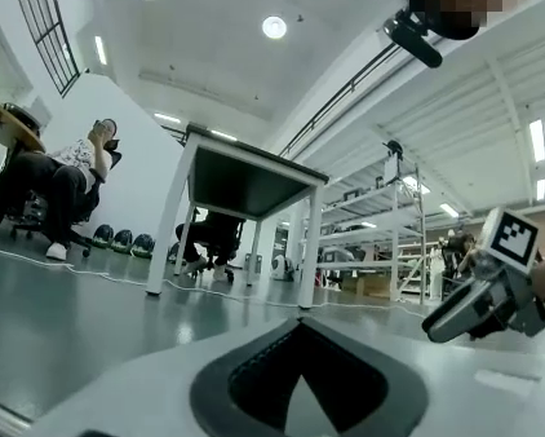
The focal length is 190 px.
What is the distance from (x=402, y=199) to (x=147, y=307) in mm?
2434

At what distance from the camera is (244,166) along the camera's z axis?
1.058 metres

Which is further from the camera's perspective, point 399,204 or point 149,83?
point 149,83

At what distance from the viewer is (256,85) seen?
18.664 ft

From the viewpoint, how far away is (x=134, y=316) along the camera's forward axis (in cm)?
46.4

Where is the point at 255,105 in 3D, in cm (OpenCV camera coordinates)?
(-68.3, -405.4, 649.4)

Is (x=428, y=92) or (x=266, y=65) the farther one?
(x=266, y=65)

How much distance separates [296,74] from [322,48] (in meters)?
1.126

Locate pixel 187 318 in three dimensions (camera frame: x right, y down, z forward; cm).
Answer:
(-27.0, 31.0, 55.1)

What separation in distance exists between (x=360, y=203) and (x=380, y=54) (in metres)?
2.573

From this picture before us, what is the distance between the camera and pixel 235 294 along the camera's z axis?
113.9 cm

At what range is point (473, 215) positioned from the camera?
424.9cm

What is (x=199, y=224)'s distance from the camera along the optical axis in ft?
6.262

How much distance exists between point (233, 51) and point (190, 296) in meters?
6.404

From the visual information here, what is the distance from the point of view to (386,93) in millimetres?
1920

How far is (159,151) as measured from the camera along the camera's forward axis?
3561 millimetres

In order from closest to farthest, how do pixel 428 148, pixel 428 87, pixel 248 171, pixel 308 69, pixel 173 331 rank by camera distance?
pixel 173 331 < pixel 248 171 < pixel 428 87 < pixel 428 148 < pixel 308 69

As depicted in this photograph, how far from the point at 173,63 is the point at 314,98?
4.651m

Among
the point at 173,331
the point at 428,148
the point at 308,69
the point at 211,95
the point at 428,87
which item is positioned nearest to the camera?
the point at 173,331

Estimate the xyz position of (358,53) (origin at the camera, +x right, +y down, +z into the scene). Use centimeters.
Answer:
(174.5, -359.1, 323.7)

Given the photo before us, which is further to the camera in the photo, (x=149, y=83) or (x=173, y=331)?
(x=149, y=83)

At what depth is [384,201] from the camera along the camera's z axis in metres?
2.075

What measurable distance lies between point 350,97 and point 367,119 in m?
0.446
